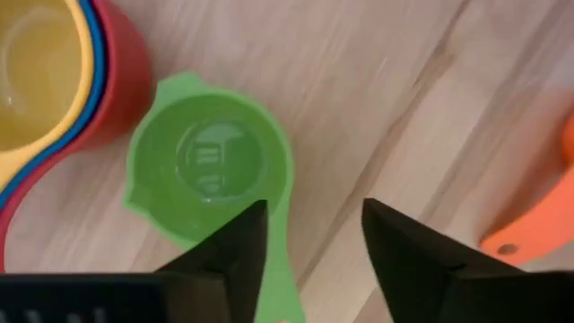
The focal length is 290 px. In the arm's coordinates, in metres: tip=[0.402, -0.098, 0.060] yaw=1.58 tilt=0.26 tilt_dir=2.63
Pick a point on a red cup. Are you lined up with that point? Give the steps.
Red cup: pixel (128, 79)
Where the gripper would land: (292, 183)
Gap right in the image ≈ -0.074 m
Gap up in the image ≈ 0.053 m
Image right, in the arm's axes = (cos(yaw), sin(yaw)) = (cos(1.58), sin(1.58)) = (-0.009, 1.000)
Image up, in the arm's axes = (-sin(yaw), cos(yaw)) = (-1.000, -0.009)
Move = gap right * image right + gap up * image up = -0.074 * (-0.009, 1.000) + 0.053 * (-1.000, -0.009) = (-0.052, -0.074) m
Goal = tip + move = (0.402, -0.098) + (-0.052, -0.074) = (0.350, -0.172) m
Distance to move = sqrt((-0.052)^2 + (-0.074)^2) = 0.090 m
Lined up (within 0.02 m)? 0.090 >= 0.02, so no
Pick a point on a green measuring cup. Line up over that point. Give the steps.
Green measuring cup: pixel (211, 166)
Where the gripper would land: (292, 183)
Gap right in the image ≈ -0.046 m
Gap up in the image ≈ 0.011 m
Image right, in the arm's axes = (cos(yaw), sin(yaw)) = (cos(1.58), sin(1.58)) = (-0.009, 1.000)
Image up, in the arm's axes = (-sin(yaw), cos(yaw)) = (-1.000, -0.009)
Move = gap right * image right + gap up * image up = -0.046 * (-0.009, 1.000) + 0.011 * (-1.000, -0.009) = (-0.011, -0.046) m
Goal = tip + move = (0.402, -0.098) + (-0.011, -0.046) = (0.391, -0.144) m
Distance to move = sqrt((-0.011)^2 + (-0.046)^2) = 0.047 m
Lined up already (within 0.02 m)? 0.047 >= 0.02, so no
